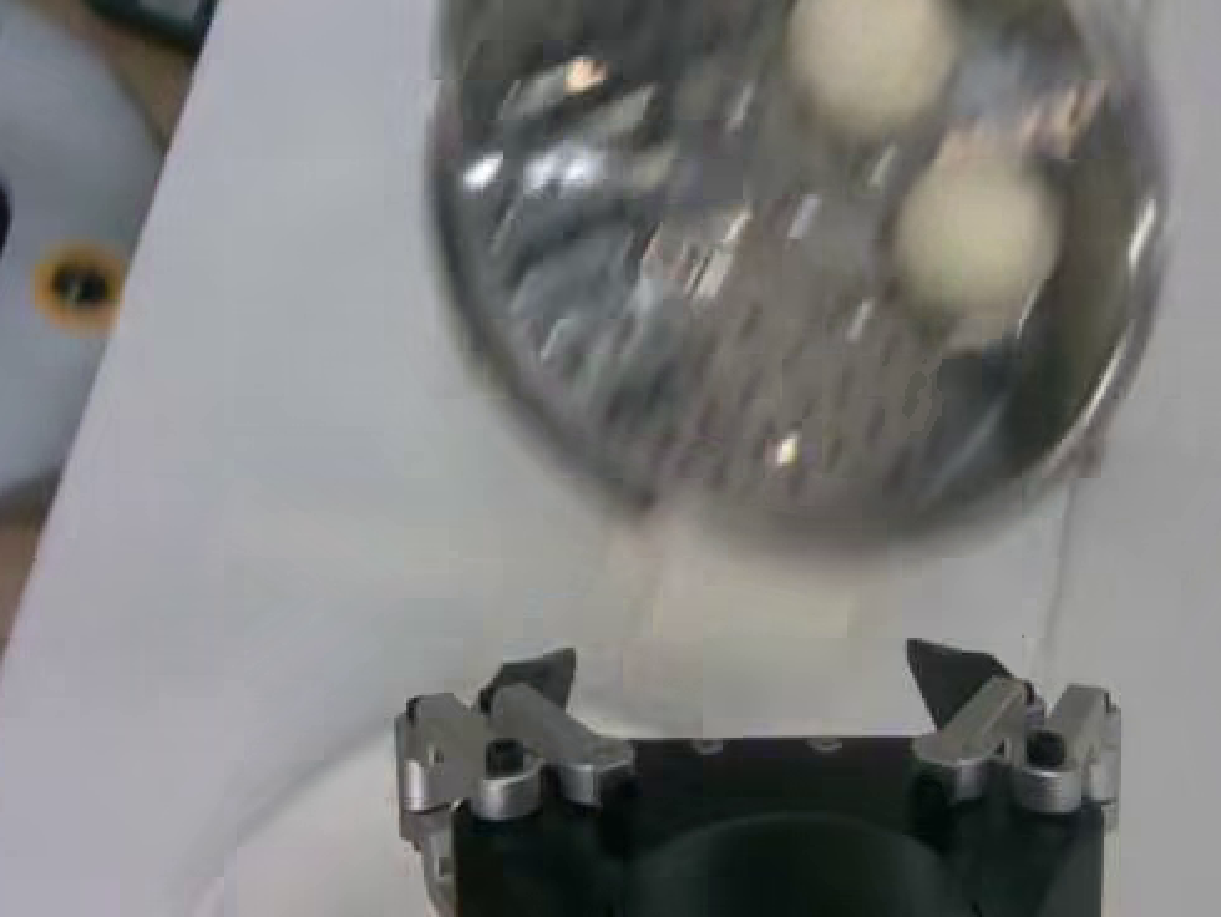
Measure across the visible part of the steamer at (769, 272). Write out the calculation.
True size: about 28.9 cm
Opposite edges: (447, 272), (1159, 272)
Size in the image = 1159 - 447 = 712 px
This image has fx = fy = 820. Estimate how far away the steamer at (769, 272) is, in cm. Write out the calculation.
Depth = focal length * true size / size in the image = 820 * 28.9 / 712 = 33.3 cm
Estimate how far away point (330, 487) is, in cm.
43.0
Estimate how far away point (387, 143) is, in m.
0.452
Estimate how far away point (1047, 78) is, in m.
0.367
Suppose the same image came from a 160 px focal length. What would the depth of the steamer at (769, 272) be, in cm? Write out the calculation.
Depth = focal length * true size / size in the image = 160 * 28.9 / 712 = 6.5 cm
